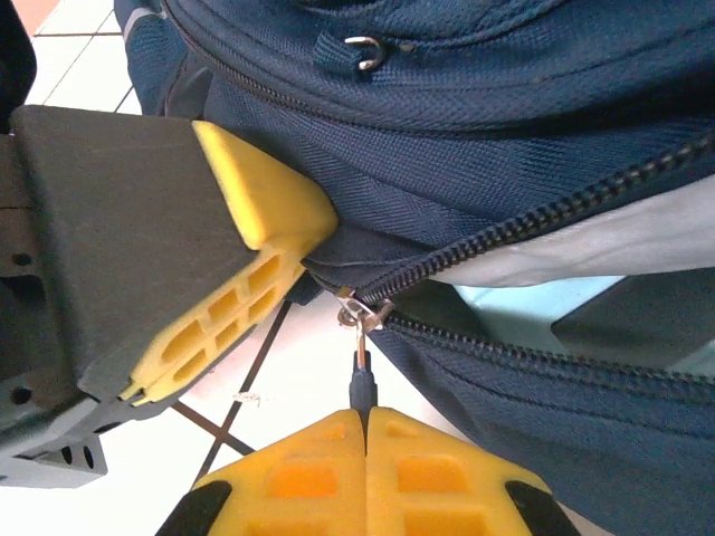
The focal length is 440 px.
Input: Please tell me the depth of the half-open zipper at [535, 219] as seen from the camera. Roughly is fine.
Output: roughly 8 cm
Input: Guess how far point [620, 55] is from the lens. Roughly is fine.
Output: roughly 6 cm
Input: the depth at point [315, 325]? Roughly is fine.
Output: roughly 16 cm
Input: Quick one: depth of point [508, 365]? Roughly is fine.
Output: roughly 8 cm
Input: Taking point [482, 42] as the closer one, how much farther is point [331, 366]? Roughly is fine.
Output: roughly 8 cm
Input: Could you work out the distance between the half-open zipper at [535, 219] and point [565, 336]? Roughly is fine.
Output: roughly 4 cm
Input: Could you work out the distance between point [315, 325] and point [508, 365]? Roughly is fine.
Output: roughly 9 cm
